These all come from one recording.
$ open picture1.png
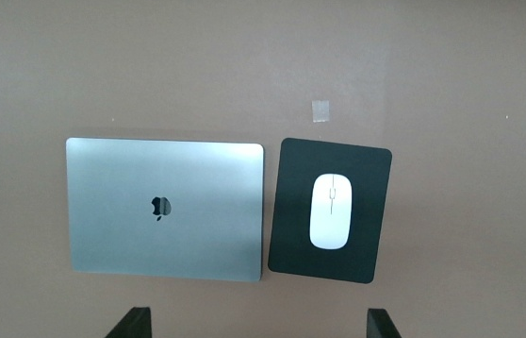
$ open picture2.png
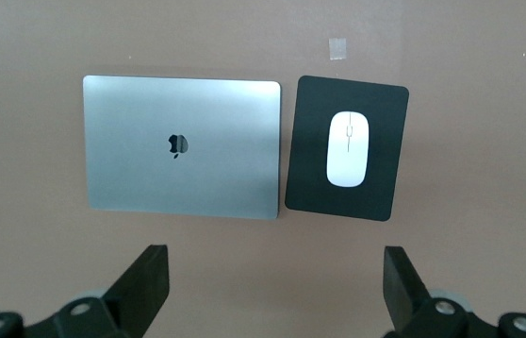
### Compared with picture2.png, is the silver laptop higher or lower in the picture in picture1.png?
lower

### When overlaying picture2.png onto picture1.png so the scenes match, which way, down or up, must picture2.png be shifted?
down

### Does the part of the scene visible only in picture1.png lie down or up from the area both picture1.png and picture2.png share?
up

